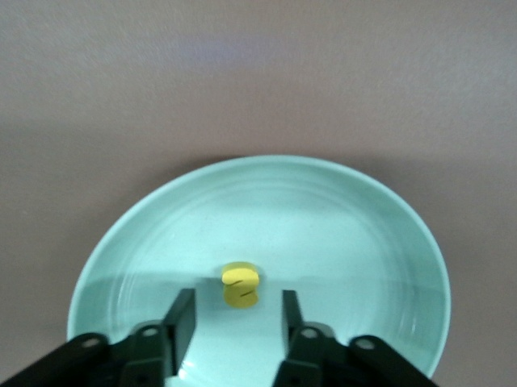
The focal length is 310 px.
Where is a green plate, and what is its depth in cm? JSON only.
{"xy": [325, 234], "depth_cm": 16.7}
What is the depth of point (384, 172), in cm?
17.1
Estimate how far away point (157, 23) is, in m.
0.143
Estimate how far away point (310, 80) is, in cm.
15.5
